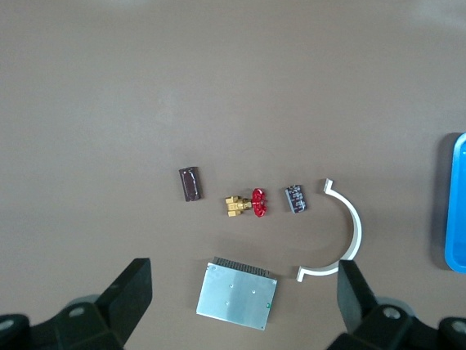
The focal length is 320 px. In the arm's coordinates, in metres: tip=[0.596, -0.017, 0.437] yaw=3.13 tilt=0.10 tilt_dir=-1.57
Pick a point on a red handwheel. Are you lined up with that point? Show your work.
Red handwheel: at (258, 195)
Where the gripper would land: (259, 193)
Offset right in the picture ≈ -0.002 m
Offset up in the picture ≈ -0.002 m
Picture right, in the arm's axes = (cos(yaw), sin(yaw)) = (cos(3.13), sin(3.13)) = (-1.000, 0.012)
Picture up, in the arm's axes = (-sin(yaw), cos(yaw)) = (-0.012, -1.000)
Move = offset right × picture right + offset up × picture up = -0.002 × (-1.000, 0.012) + (-0.002) × (-0.012, -1.000) = (0.002, 0.002) m
New position = tip + move = (0.596, -0.017) + (0.002, 0.002) = (0.598, -0.015) m
Length of the move = √(0.002² + 0.002²) = 0.003 m
Lined up (within 0.02 m)? 0.003 < 0.02, so yes
